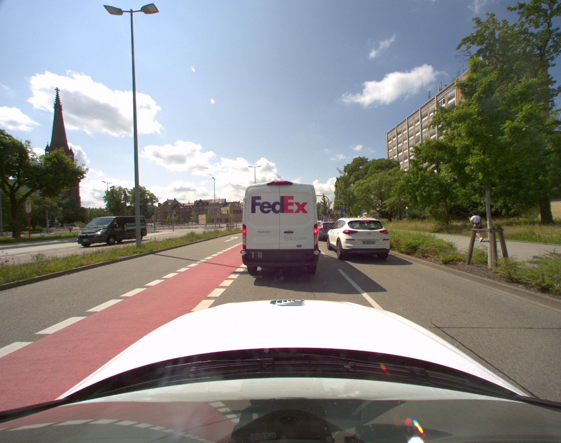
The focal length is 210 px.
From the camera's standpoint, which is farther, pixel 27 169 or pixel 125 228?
pixel 27 169

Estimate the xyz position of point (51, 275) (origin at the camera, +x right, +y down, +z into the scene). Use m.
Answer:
(-6.40, 1.51, 5.77)

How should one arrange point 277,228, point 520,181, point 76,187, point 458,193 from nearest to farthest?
point 277,228 < point 520,181 < point 458,193 < point 76,187

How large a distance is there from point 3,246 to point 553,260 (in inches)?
1092

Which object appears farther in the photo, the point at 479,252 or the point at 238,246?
the point at 238,246

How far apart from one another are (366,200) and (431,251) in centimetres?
2442

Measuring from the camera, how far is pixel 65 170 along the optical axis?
23516 mm

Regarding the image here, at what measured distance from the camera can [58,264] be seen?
646 centimetres

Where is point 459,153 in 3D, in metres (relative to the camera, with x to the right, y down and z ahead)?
(4.83, -1.81, 5.78)

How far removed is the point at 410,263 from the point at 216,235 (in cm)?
1570

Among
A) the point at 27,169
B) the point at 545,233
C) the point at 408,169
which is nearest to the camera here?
the point at 545,233

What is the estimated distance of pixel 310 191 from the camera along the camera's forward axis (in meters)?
5.43

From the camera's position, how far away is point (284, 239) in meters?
5.24

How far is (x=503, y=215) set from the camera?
23891mm

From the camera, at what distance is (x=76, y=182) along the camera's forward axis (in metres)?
23.8

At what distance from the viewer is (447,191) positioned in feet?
62.0

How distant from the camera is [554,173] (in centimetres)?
1260

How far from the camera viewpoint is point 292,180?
210 inches

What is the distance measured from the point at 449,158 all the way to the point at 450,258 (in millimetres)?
3103

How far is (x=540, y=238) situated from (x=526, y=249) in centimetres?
298

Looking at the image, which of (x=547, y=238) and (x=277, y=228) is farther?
(x=547, y=238)

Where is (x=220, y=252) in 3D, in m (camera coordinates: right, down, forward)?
(-3.14, 1.57, 10.31)

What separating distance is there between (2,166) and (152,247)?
77.2 ft
